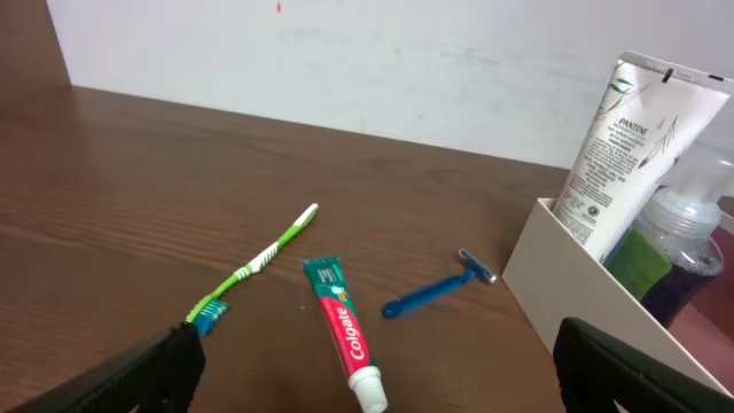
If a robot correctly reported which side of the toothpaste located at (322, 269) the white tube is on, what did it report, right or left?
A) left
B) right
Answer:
B
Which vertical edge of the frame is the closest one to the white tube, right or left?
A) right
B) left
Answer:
A
